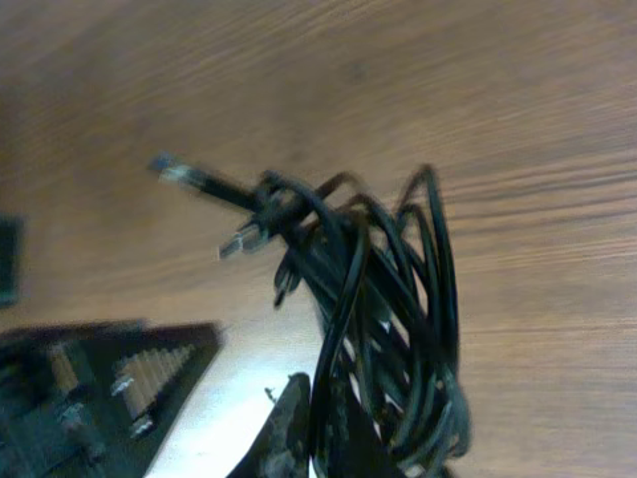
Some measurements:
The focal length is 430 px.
Of the spot at pixel (540,128) and the spot at pixel (137,347), is the latter farther from the camera? True or false?
False.
Measure how much further back the spot at pixel (201,438) is relative to the spot at pixel (470,29). (in centimeters) Roughly is fine. Digits only.
17
The spot at pixel (67,35) to the spot at pixel (531,23), how far? (in centimeters) Roughly is fine. Digits only.
43
depth from camera for the spot at pixel (531,23)
(in centimeters) Roughly is fine. Digits only.
25
